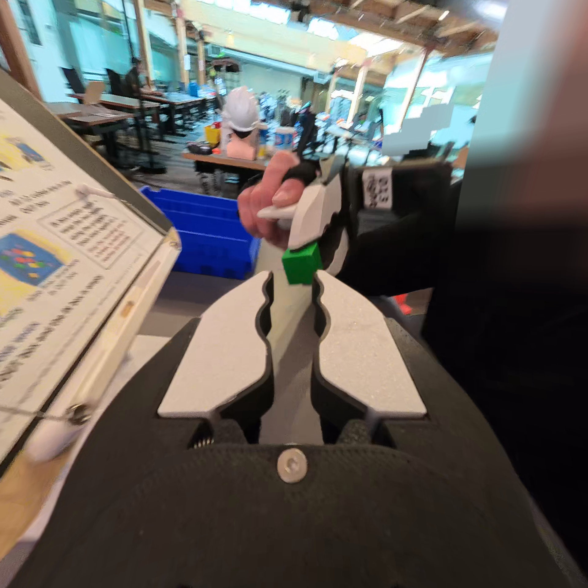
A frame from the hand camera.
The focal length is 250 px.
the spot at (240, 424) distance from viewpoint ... 0.071 metres
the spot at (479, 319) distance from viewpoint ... 0.356 metres
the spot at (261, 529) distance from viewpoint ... 0.041 metres
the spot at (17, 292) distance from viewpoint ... 0.150 metres
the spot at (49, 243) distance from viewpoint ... 0.181 metres
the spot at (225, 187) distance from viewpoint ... 3.365 metres
